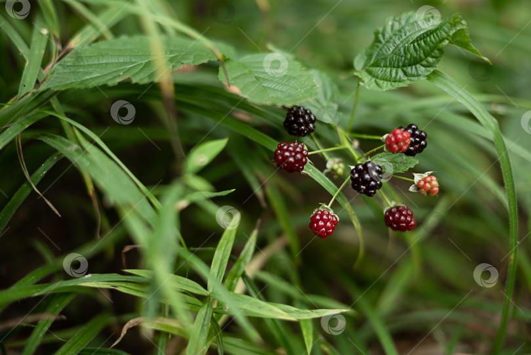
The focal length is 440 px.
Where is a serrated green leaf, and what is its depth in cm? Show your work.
Location: (122, 62)
Edge pixels: (41, 85), (208, 48)
Span in pixels = sqrt((208 - 41)^2 + (85 - 48)^2) = 171 px
True span: about 7.1 cm
Depth = focal length * true span / span in pixels = 440 * 7.1 / 171 = 18.3 cm
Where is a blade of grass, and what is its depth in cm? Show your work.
Location: (34, 58)
Edge pixels: (21, 96), (41, 17)
Span in pixels = sqrt((41 - 21)^2 + (96 - 17)^2) = 81 px
True span: about 3.6 cm
Depth = focal length * true span / span in pixels = 440 * 3.6 / 81 = 19.6 cm
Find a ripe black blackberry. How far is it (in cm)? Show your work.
Location: (366, 178)
Edge pixels: (365, 194), (368, 161)
Span in pixels = sqrt((368 - 365)^2 + (194 - 161)^2) = 33 px
True span: about 1.3 cm
Depth = focal length * true span / span in pixels = 440 * 1.3 / 33 = 17.3 cm
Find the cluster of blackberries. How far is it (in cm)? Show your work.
Location: (358, 172)
Edge pixels: (277, 147), (436, 193)
Span in pixels = sqrt((436 - 277)^2 + (193 - 147)^2) = 166 px
True span: about 6.5 cm
Depth = focal length * true span / span in pixels = 440 * 6.5 / 166 = 17.2 cm
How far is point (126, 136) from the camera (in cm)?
24.4
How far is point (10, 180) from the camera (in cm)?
22.5
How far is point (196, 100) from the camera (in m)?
0.211
